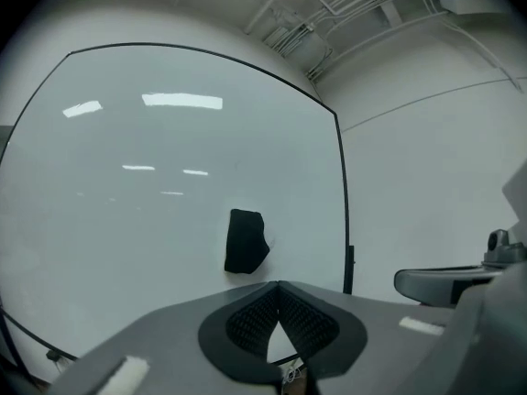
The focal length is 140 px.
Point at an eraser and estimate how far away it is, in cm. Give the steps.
Location: (246, 242)
Opposite edges: (244, 272), (251, 212)
Size in the image = √((251 − 244)² + (272 − 212)²) = 60 px
Physical size ≈ 10.5 cm
Depth = focal length × physical size ÷ size in the image = 140 × 10.5 ÷ 60 = 24.5 cm
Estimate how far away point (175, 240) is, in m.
0.197
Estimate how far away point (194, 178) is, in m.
0.221
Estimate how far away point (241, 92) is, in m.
0.283
